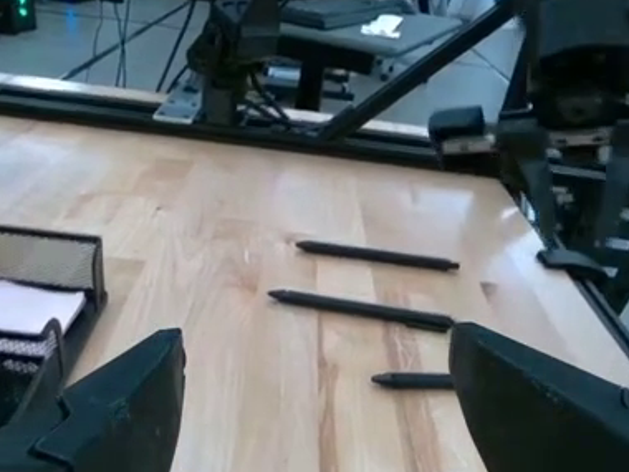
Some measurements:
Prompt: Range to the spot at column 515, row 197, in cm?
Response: approximately 64.6 centimeters

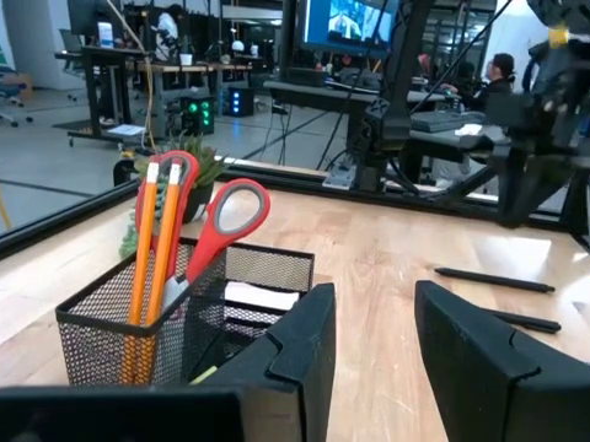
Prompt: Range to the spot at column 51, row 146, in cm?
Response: approximately 415.8 centimeters

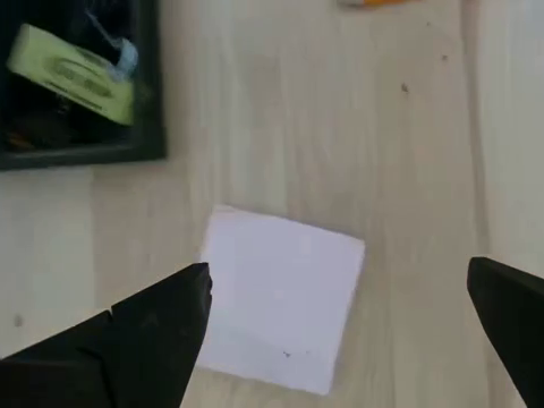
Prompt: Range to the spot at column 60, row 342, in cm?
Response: approximately 6.5 centimeters

